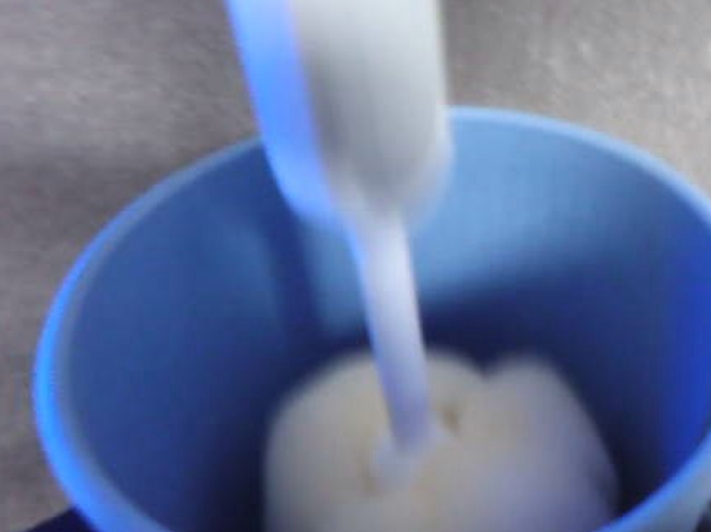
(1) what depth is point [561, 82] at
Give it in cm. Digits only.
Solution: 26.6
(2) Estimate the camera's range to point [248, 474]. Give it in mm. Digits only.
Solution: 125
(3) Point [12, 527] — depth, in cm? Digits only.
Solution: 18.7
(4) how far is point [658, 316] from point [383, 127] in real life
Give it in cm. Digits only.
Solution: 4.5
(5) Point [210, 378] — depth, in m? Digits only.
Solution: 0.111
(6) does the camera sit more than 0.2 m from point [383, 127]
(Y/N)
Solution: N
